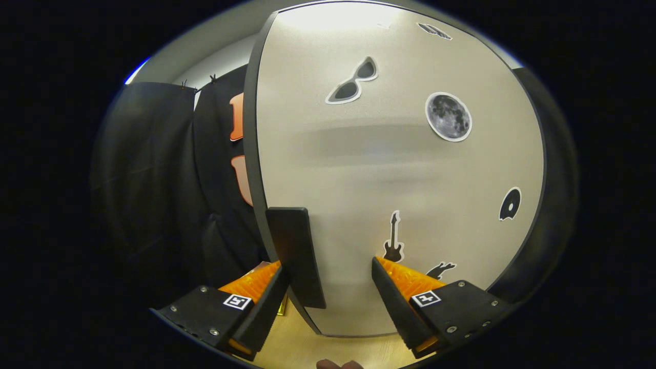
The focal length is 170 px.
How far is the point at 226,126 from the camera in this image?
682 mm

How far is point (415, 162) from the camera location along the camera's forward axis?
10.6 cm

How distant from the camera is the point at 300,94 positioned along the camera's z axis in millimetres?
101

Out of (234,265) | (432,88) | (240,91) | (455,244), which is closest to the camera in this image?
(432,88)

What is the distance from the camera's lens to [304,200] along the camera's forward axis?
12.1 centimetres

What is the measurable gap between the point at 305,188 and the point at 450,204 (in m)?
0.116

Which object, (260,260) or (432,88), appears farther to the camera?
(260,260)

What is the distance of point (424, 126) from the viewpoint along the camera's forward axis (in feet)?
0.322

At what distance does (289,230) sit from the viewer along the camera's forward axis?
0.104m

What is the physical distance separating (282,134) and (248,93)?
2.26 inches

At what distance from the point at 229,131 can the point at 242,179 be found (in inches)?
11.68

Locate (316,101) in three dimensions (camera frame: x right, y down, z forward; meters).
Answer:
(-0.011, -0.072, 0.102)

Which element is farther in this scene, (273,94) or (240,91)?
(240,91)

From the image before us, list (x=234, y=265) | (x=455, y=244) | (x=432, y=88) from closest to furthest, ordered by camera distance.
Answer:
(x=432, y=88) < (x=455, y=244) < (x=234, y=265)

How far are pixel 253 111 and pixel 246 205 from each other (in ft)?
2.510

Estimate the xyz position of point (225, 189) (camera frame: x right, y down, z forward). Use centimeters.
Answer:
(-56.3, -0.8, 75.7)

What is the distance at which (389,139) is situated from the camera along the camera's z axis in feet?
0.341

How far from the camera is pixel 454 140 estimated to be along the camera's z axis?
0.097 metres

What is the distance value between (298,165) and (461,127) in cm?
13.2

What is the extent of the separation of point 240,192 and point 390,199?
2.639 feet

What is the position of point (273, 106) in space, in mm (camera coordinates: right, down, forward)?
(-44, -73, 105)

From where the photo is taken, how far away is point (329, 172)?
11.4 cm
